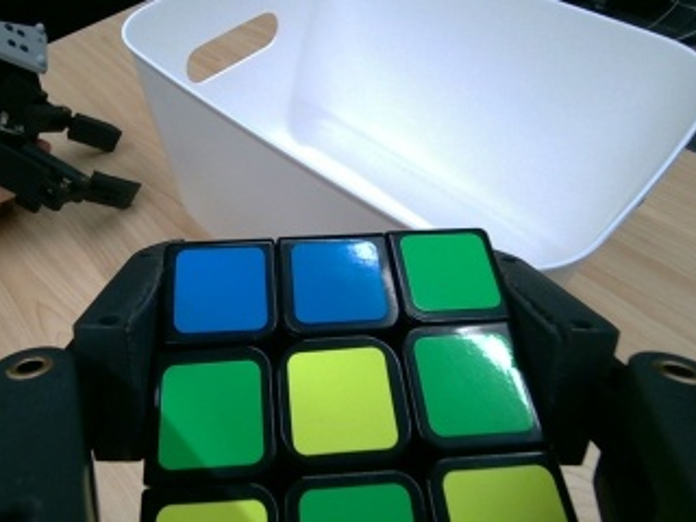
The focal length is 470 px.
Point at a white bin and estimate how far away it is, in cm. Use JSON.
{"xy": [494, 114], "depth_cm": 30.6}
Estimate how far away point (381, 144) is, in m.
0.39
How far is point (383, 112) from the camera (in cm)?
37.1
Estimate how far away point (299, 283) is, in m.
0.09
